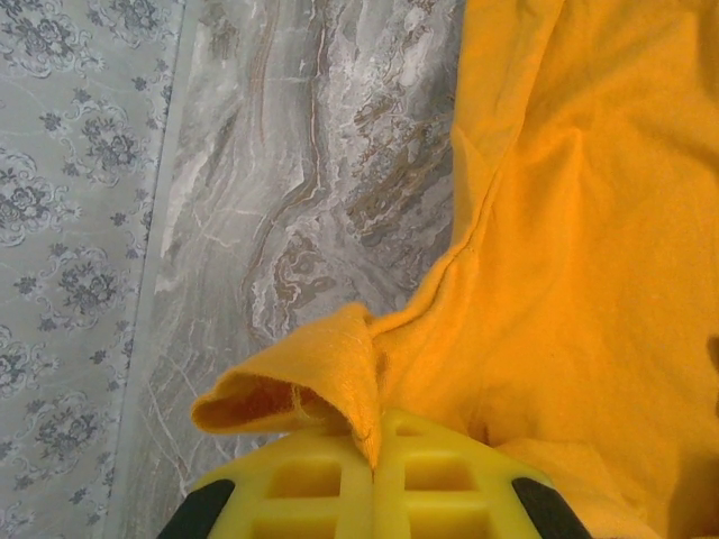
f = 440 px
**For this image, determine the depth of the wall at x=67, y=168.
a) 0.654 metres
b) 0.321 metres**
b

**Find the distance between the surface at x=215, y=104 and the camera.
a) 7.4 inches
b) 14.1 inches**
b

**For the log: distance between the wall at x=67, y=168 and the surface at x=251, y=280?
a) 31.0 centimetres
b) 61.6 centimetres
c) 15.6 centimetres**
c

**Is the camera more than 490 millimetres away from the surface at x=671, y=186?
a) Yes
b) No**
b

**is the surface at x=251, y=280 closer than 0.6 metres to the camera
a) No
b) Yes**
b

